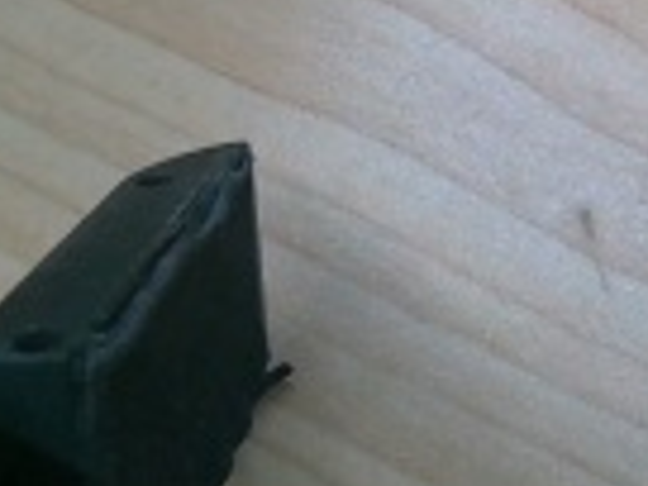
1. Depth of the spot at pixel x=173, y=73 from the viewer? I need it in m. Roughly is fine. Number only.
0.12
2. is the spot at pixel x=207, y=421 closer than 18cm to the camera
yes
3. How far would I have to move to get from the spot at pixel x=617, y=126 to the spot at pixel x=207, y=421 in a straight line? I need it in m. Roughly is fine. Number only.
0.06
